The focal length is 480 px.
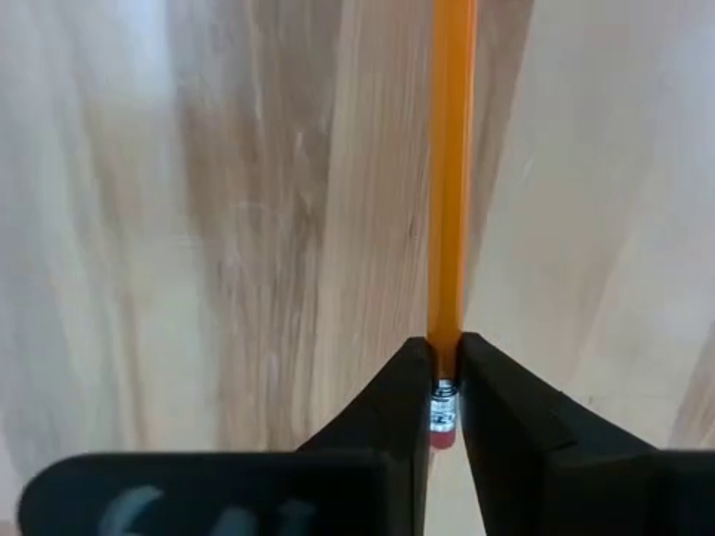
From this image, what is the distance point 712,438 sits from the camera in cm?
18.1

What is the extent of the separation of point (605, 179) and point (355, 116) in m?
0.071

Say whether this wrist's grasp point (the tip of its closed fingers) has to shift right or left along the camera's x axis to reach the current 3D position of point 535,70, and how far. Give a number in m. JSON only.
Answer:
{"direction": "right", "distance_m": 0.024}

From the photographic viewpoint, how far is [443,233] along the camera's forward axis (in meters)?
0.089

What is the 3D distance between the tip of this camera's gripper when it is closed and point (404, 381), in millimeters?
30

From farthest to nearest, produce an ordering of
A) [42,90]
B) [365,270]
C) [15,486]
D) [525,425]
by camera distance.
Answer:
[15,486] → [365,270] → [42,90] → [525,425]

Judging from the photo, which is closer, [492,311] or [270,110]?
[270,110]

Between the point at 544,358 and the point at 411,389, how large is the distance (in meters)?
0.094

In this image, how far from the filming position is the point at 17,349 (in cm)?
13.4

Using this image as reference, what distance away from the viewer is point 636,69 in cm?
11.6

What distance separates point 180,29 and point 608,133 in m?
0.106

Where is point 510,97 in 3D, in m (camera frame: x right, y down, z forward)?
(0.038, -0.042, 0.117)

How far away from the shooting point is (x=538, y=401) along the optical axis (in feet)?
0.230

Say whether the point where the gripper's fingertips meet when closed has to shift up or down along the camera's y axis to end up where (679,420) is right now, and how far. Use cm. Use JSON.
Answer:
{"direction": "down", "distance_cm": 3.8}

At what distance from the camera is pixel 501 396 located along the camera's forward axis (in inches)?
2.86

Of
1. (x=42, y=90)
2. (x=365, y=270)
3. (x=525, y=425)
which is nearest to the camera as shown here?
(x=525, y=425)

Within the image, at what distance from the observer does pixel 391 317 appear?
0.141 meters

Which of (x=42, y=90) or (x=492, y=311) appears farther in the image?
(x=492, y=311)

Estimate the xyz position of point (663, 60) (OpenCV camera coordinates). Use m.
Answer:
(0.077, -0.053, 0.116)

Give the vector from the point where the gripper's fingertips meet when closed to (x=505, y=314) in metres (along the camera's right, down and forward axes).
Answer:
(0.026, -0.006, 0.037)

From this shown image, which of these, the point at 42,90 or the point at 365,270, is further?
the point at 365,270

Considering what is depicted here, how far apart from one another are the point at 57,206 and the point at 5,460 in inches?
3.34

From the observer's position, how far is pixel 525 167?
0.125 meters

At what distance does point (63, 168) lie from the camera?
11.6cm

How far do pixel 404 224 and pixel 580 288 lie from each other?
0.198ft

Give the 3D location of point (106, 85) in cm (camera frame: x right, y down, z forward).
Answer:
(-5.4, -4.0, 10.9)

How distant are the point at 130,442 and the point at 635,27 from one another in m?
0.181
